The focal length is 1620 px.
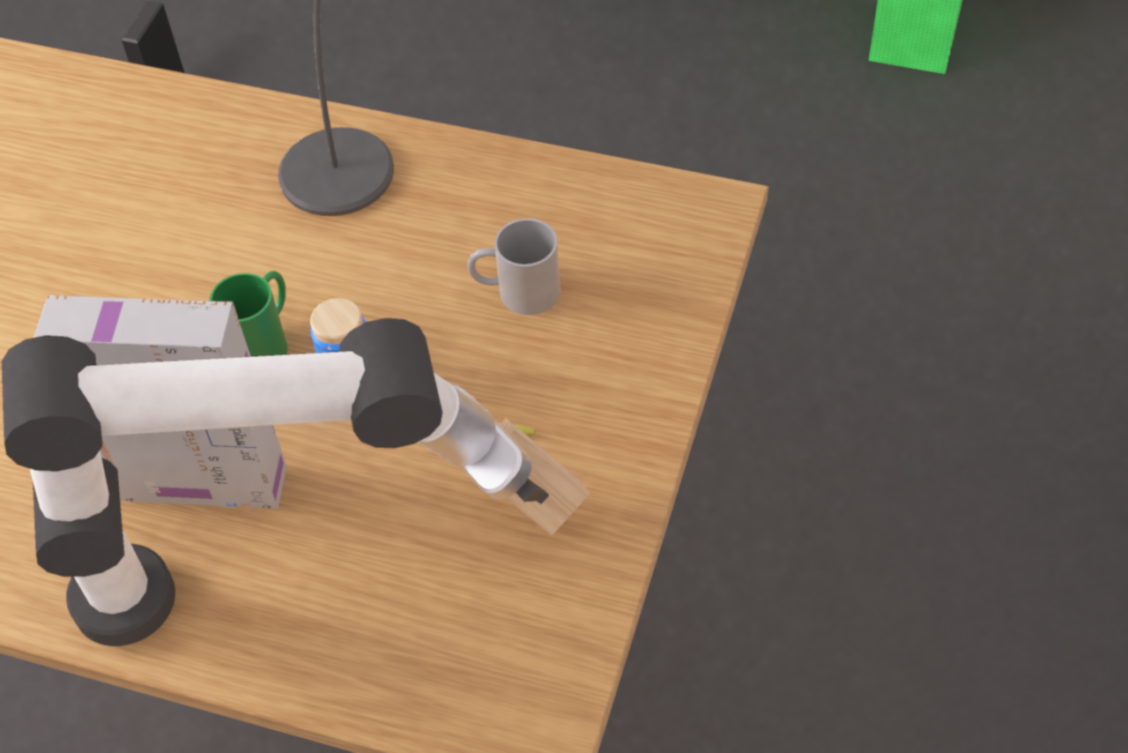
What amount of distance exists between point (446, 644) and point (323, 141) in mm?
769

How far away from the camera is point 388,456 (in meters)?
1.91

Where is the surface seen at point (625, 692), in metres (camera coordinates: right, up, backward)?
(0.099, -0.513, -2.630)

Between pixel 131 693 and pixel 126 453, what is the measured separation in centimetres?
99.4

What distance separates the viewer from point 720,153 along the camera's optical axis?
331.9cm

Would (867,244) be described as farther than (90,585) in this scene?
Yes

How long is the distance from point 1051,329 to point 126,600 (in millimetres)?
1909

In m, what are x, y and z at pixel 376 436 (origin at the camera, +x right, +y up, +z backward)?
(-0.180, -0.057, -1.559)

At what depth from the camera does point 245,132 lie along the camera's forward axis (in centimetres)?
223.0

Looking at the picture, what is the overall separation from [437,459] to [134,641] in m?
0.40

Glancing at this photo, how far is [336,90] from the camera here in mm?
3472

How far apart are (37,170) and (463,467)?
2.904 ft

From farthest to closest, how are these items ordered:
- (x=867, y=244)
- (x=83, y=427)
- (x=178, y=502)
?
(x=867, y=244) → (x=178, y=502) → (x=83, y=427)

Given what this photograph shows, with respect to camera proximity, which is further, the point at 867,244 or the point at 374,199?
the point at 867,244

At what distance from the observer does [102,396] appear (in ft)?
4.88

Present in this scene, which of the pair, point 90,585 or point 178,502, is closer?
point 90,585

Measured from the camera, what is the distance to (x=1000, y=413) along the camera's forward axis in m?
2.92

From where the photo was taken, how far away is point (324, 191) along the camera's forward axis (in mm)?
2135

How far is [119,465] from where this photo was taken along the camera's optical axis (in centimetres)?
182.2

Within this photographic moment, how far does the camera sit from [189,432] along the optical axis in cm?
175.4

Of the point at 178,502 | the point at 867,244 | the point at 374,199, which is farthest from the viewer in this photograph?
the point at 867,244

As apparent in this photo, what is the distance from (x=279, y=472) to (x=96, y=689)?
39.26 inches

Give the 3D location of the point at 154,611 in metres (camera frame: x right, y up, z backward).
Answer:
(-0.445, -0.255, -1.763)
